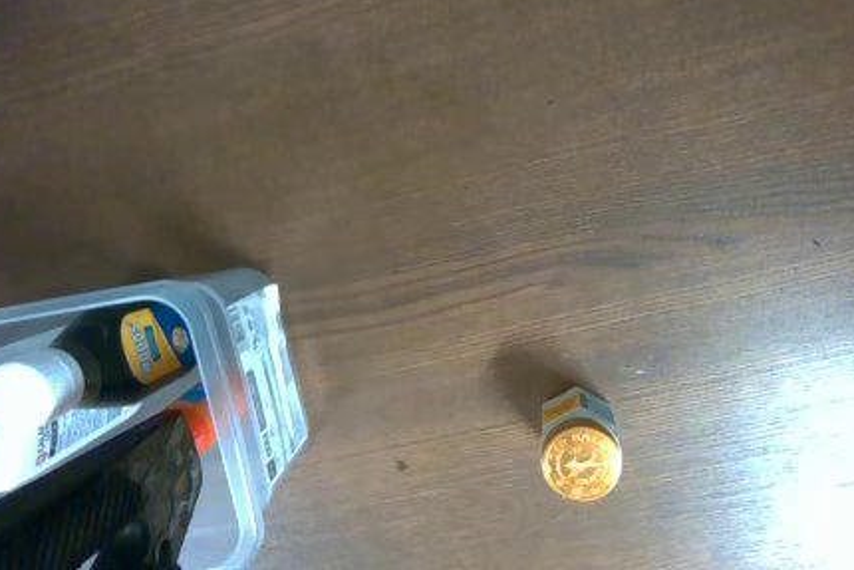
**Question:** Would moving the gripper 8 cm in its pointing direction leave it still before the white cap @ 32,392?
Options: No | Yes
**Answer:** Yes

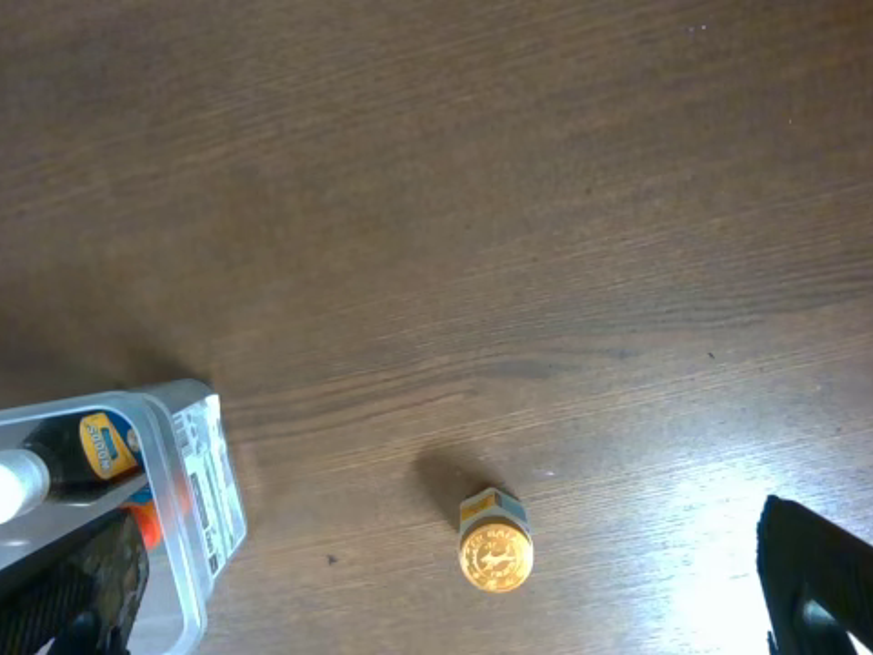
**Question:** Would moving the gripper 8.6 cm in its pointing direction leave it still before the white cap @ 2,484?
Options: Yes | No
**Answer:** Yes

